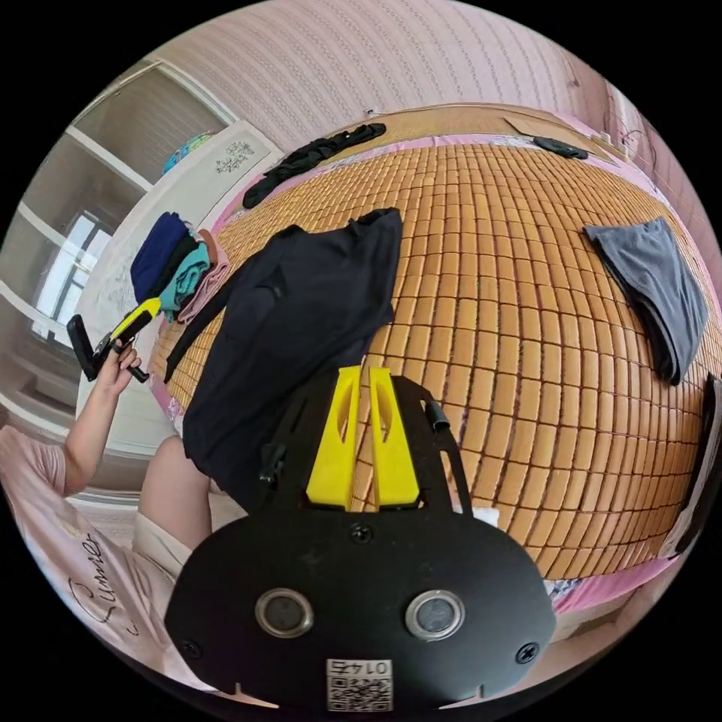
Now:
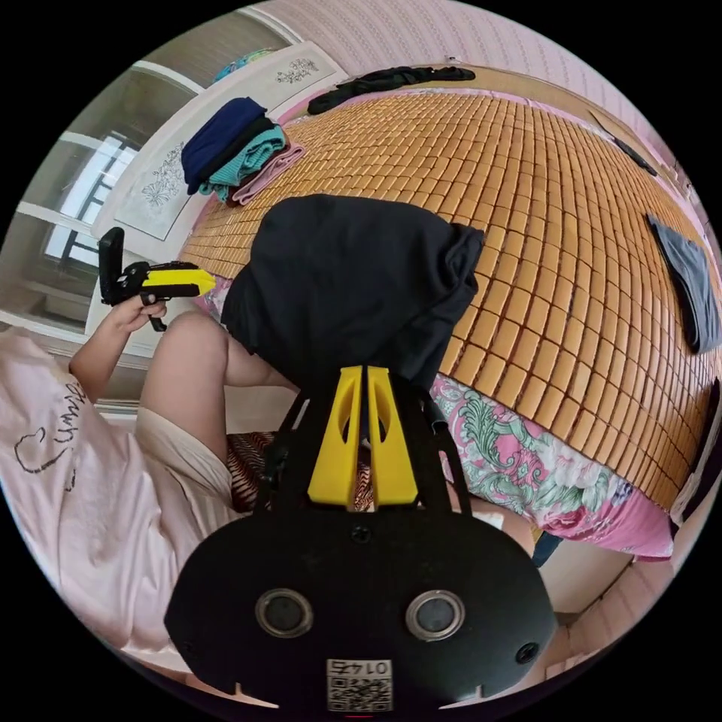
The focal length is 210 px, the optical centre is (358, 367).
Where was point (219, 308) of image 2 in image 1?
[180, 432]
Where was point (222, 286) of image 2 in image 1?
[178, 412]
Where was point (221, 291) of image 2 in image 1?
[178, 417]
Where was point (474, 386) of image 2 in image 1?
hidden
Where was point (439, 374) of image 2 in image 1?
hidden
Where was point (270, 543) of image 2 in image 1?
on the gripper
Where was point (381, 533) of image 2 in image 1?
on the gripper
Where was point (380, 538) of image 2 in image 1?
on the gripper
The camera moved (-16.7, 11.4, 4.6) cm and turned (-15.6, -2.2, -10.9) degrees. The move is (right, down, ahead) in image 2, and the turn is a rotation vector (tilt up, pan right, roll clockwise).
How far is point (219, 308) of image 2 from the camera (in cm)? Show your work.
Match in image 1: (180, 432)
Lens distortion: too large to triangulate
Depth by eye: about 48.0 cm
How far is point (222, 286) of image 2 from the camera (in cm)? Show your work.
Match in image 1: (178, 412)
Lens distortion: too large to triangulate
Depth by eye: about 49.0 cm
